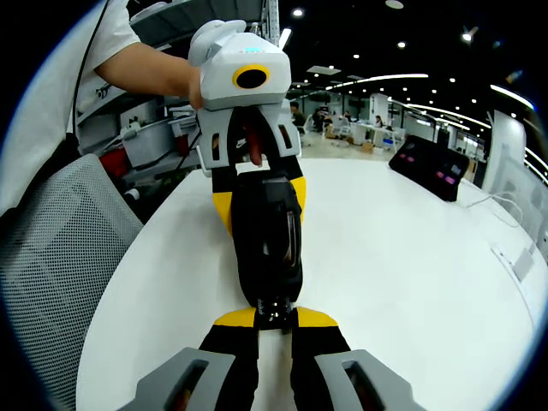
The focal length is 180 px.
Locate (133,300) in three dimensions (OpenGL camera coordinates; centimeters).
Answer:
(-14.5, -8.4, -12.7)

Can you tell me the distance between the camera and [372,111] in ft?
13.384

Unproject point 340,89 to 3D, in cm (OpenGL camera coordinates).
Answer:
(195.3, 391.5, -427.0)

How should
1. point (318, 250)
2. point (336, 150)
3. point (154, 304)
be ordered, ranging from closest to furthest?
point (154, 304), point (318, 250), point (336, 150)

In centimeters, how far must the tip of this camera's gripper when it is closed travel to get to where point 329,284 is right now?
5.2

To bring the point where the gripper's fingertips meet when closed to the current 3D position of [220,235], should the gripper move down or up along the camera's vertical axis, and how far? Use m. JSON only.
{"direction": "up", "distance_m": 0.039}

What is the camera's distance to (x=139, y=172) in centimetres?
99.5

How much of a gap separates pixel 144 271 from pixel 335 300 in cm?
20.6

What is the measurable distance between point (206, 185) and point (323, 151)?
11.104 feet

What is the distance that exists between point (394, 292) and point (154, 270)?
252 millimetres

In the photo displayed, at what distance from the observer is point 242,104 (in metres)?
0.137

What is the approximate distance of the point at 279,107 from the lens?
0.506 feet

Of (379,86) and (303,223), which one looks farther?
(379,86)

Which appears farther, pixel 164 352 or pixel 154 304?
pixel 154 304

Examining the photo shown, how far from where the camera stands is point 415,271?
0.486 feet

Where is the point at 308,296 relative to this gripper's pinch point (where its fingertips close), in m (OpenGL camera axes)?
(0.024, -0.006, -0.019)

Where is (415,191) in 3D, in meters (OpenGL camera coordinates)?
(0.322, 0.061, -0.326)

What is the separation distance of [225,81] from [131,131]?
50.49 inches

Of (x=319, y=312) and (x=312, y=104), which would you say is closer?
(x=319, y=312)

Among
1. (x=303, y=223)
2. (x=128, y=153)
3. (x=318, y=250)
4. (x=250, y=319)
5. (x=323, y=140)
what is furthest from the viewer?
(x=323, y=140)

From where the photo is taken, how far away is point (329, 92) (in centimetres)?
439.7

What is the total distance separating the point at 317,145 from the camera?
3784 millimetres

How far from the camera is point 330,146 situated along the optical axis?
12.075 feet

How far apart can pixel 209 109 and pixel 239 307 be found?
0.574 feet

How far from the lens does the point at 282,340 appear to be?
11.1 centimetres

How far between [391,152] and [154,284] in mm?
4624

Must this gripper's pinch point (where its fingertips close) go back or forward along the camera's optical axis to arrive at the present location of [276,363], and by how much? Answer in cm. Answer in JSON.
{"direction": "back", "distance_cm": 3.0}
